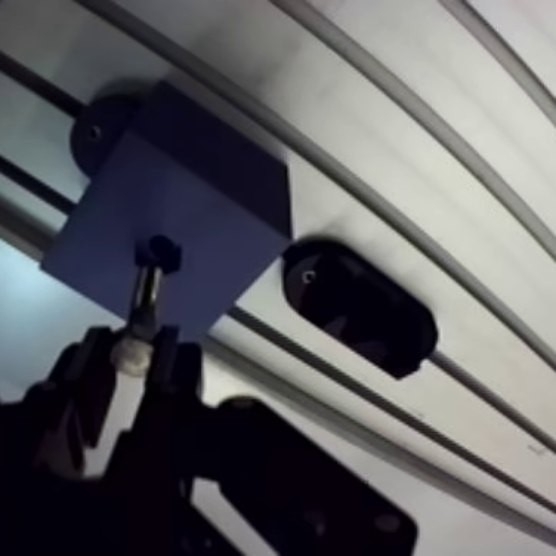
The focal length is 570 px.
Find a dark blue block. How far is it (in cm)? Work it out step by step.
Location: (188, 184)
Edge pixels: (97, 171), (256, 277)
Size in the image = √((256 − 97)² + (277 − 171)²) = 191 px
Actual size ≈ 7.3 cm
Distance from the camera = focal length × actual size ÷ size in the image = 570 × 7.3 ÷ 191 = 21.8 cm
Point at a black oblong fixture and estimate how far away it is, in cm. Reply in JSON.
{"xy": [340, 295], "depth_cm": 28.2}
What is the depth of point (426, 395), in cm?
35.4
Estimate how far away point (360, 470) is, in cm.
38.5
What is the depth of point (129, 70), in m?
0.244
